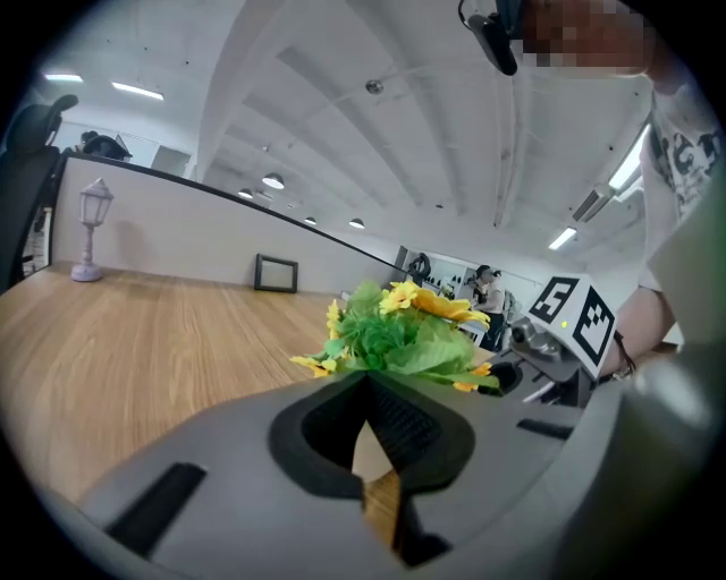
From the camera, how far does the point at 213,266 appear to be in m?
0.385

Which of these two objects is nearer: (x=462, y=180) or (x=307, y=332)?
(x=307, y=332)

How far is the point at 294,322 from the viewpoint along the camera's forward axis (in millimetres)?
358

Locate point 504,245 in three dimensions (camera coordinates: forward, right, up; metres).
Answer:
(4.019, 4.033, 1.188)

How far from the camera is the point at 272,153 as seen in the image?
11.702 feet

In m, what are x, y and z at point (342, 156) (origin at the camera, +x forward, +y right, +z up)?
(3.740, -0.558, 3.336)

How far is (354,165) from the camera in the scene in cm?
403.5

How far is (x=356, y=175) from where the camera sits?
14.425ft

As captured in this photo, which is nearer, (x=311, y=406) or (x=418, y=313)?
(x=311, y=406)

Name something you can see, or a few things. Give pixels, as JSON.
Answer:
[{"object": "small lilac lantern ornament", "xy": [90, 232]}]

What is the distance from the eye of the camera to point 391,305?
0.431 ft

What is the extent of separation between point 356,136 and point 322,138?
0.842m

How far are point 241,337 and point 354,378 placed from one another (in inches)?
9.11

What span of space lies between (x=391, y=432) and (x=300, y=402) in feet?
0.179

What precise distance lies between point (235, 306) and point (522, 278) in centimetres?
573.0

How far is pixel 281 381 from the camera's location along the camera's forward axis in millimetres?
179

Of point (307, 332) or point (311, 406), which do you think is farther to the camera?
point (307, 332)

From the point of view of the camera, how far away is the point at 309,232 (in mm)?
604
